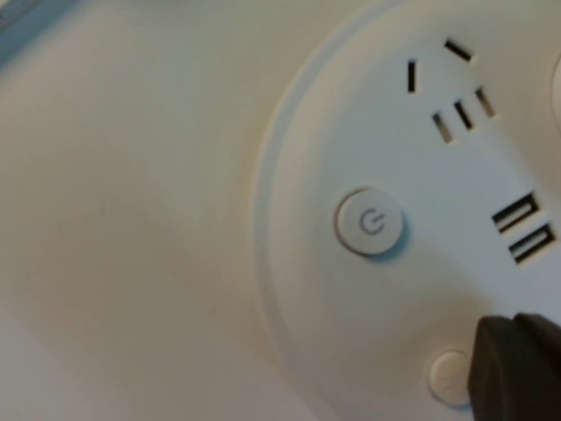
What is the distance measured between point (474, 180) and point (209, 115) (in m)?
0.070

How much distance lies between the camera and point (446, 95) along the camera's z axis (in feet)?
0.396

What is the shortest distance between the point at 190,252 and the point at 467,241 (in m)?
0.070

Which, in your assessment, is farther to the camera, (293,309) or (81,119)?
(81,119)

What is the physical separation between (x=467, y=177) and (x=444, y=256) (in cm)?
1.9

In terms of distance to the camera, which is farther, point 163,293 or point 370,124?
point 163,293

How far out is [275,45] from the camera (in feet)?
0.482

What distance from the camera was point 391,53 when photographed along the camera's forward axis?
0.394ft

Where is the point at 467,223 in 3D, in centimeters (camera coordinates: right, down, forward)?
(4.3, 0.3, 12.0)

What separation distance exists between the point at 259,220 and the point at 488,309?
0.185 ft

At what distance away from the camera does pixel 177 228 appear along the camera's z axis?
14.2 cm

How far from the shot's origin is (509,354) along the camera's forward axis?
0.323 ft

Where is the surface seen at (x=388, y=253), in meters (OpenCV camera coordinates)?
(0.024, 0.010, 0.118)

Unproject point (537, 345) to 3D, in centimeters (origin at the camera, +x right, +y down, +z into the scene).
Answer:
(5.1, 2.7, 10.3)

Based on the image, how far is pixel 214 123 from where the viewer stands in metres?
0.144

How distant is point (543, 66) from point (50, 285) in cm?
13.2

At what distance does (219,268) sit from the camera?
0.467ft

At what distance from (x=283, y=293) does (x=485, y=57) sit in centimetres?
7.2

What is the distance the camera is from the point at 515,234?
0.399 feet

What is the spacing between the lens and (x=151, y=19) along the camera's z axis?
143 mm

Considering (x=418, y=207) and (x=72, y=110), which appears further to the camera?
(x=72, y=110)
